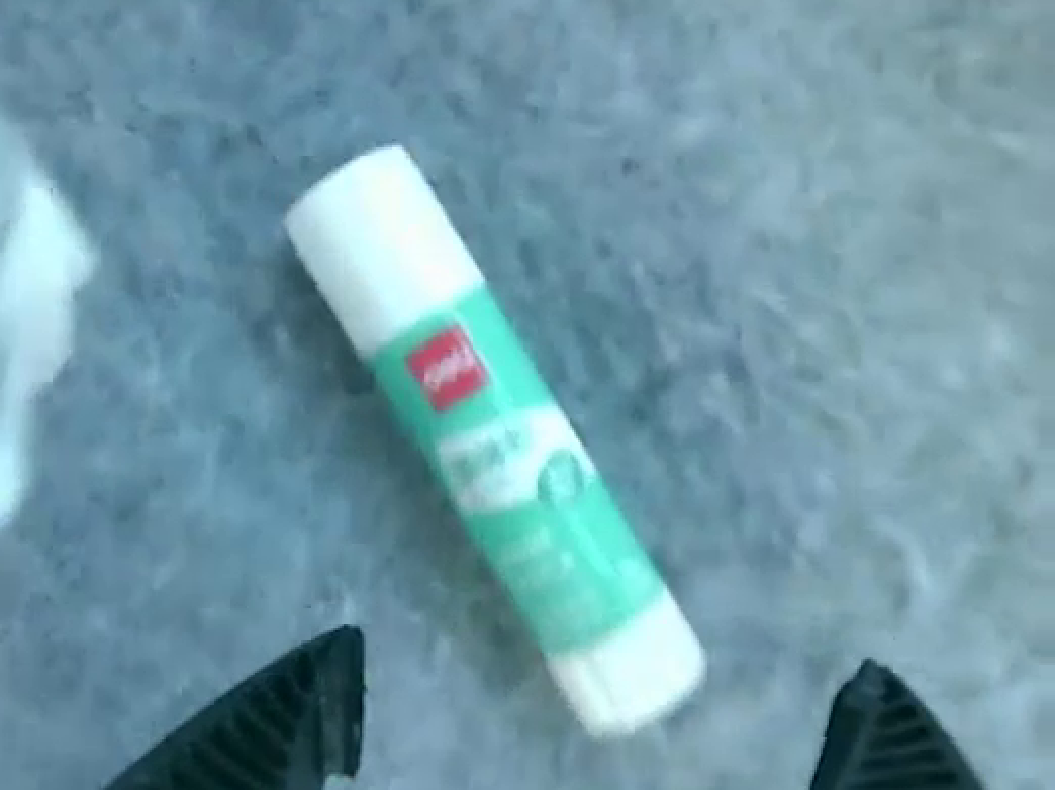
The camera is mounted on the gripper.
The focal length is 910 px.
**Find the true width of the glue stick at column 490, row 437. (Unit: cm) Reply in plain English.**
The span of the glue stick at column 490, row 437 from edge to edge is 2.0 centimeters.

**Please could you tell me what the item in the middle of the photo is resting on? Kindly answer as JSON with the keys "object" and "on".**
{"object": "glue stick", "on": "mottled grey-blue surface"}

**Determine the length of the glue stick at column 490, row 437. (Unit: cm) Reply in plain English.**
The actual length of the glue stick at column 490, row 437 is close to 8.9 centimeters.

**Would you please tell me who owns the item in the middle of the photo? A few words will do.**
Sorry, the photo can't show that.

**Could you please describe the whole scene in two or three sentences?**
A green and white glue stick with a small red label lies diagonally on a mottled grey-blue surface. Two dark, ridged gripper fingers reach in from the bottom edge, and part of a blurry white object is visible at the left edge.

